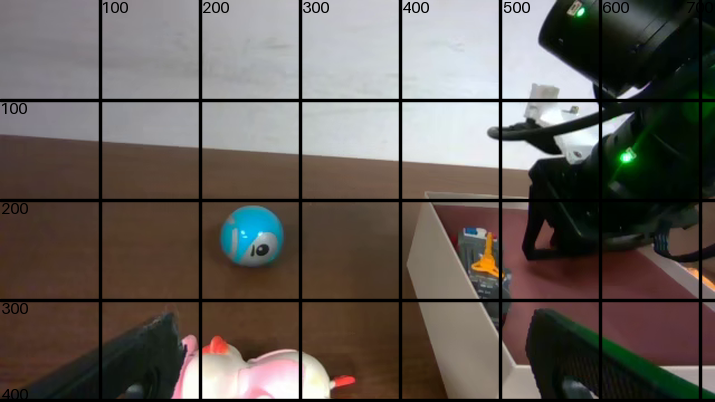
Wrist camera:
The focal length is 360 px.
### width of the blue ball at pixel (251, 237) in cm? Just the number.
5.8

